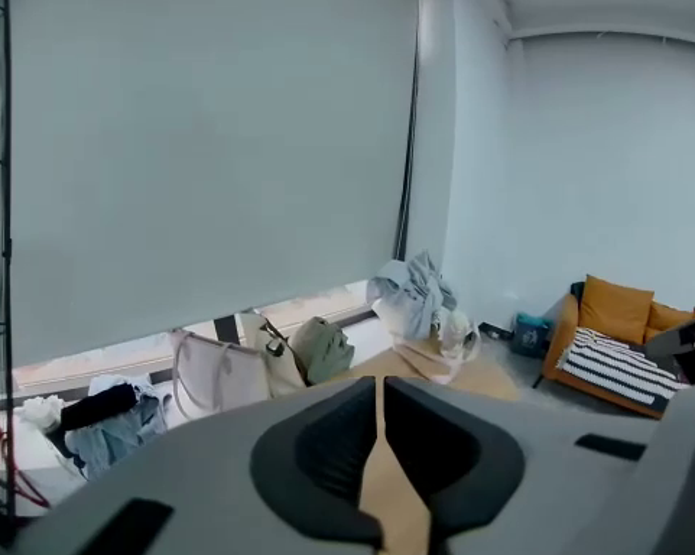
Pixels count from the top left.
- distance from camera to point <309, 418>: 3 inches
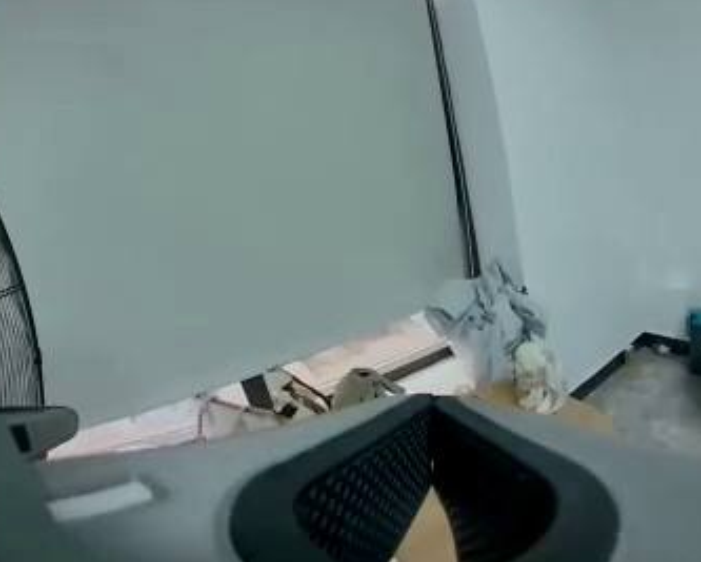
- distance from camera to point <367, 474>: 3 inches
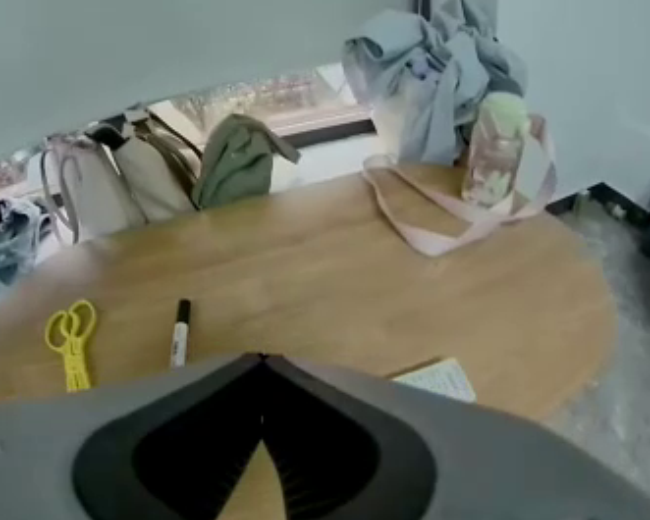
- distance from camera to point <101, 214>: 19 inches
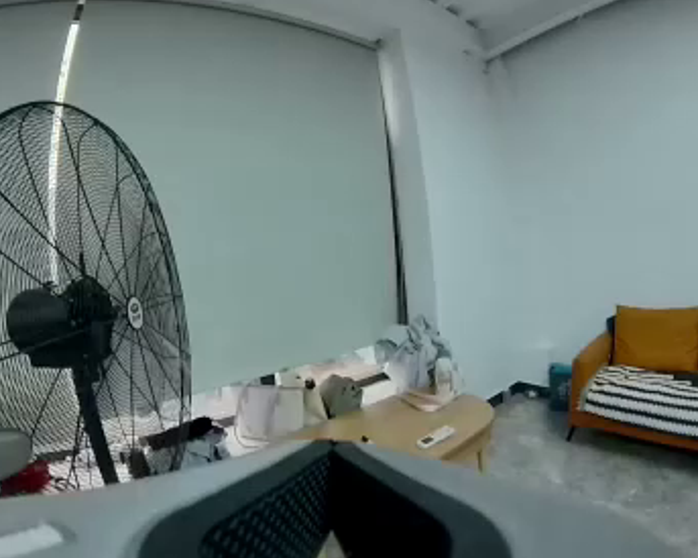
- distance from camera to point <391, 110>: 71 inches
